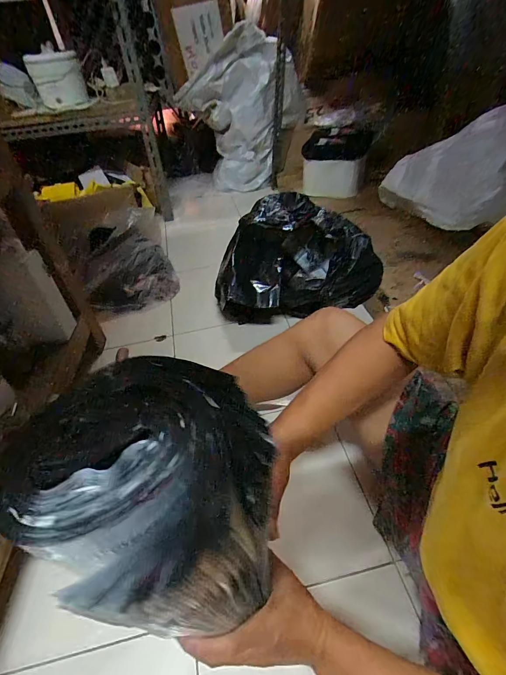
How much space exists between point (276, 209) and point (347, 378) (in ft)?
2.255

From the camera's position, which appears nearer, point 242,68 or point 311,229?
point 311,229

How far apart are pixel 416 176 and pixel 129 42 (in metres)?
1.033

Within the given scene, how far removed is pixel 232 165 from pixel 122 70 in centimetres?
50.6

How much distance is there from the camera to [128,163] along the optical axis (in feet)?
4.395

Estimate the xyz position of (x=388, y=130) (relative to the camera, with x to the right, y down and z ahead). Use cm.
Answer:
(50.2, -76.5, 128.9)

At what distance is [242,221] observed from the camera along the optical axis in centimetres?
93.9

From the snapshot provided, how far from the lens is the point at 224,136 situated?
1466 millimetres

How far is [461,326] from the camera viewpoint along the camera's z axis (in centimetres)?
30.7

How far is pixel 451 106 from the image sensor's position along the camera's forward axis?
125.9 cm

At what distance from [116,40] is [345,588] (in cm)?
158.8

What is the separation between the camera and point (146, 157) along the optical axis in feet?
4.357

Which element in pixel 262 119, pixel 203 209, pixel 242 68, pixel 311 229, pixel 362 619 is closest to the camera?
pixel 362 619

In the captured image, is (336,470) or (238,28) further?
(238,28)

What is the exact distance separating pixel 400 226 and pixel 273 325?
1.811 feet

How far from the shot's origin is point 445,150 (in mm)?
1018

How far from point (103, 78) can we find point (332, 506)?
4.886 ft

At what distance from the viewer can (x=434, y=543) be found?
375 millimetres

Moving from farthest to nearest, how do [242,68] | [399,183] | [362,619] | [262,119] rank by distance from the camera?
[262,119] → [242,68] → [399,183] → [362,619]

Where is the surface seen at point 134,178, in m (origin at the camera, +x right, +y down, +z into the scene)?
(-0.459, -0.615, 1.348)

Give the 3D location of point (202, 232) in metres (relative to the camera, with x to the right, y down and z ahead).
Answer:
(-0.203, -0.427, 1.413)

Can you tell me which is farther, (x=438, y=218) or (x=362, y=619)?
(x=438, y=218)

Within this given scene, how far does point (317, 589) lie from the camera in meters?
0.499
